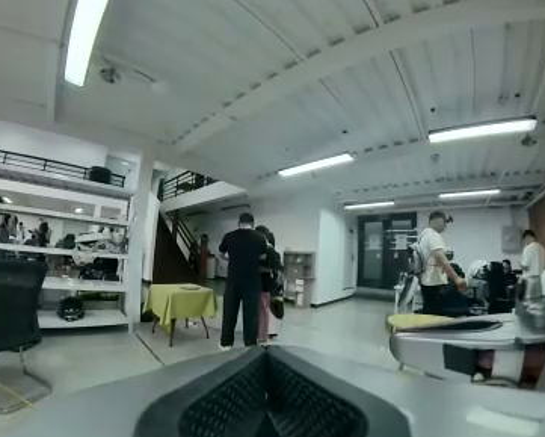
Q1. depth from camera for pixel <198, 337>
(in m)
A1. 2.632 metres

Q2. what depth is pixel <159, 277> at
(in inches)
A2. 207.8 inches

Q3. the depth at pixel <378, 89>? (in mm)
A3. 2200 millimetres

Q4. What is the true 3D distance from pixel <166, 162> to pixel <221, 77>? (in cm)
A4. 205.0 centimetres

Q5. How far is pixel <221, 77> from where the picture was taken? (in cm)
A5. 218.2 centimetres

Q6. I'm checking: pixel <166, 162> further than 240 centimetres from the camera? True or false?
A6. True

